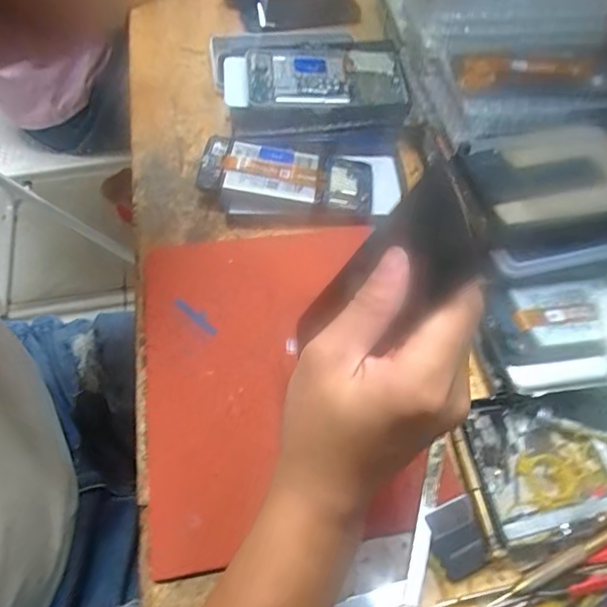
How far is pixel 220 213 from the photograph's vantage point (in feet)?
1.47

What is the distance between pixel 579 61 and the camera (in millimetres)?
396

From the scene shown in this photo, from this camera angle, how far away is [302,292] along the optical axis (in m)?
0.41

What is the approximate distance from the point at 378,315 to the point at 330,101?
1.023 ft

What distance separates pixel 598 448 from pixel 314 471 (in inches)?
8.97

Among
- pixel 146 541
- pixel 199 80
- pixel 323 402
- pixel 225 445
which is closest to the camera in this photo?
pixel 323 402

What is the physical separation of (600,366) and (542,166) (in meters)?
0.17

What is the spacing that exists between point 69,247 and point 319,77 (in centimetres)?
98.2

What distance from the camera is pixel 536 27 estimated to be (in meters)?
0.41

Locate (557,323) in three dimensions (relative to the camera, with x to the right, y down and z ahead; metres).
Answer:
(0.191, 0.015, 0.369)

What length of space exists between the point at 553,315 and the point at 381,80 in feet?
0.95

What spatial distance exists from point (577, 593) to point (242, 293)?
298 millimetres

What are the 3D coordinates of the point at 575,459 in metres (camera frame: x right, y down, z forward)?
(0.189, 0.108, 0.340)

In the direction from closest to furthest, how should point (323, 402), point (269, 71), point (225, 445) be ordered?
point (323, 402), point (225, 445), point (269, 71)

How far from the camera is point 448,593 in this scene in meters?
0.30

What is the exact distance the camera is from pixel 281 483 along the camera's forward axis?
0.23 meters

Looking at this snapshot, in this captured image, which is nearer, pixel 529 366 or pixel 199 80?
pixel 529 366

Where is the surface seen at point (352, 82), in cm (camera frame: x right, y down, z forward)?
(4.7, -21.6, 47.9)

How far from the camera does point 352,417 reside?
0.21 metres

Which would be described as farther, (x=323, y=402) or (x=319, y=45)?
(x=319, y=45)

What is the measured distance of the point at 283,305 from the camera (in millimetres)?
399

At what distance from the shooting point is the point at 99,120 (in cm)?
81.9

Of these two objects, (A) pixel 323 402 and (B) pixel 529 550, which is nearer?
(A) pixel 323 402
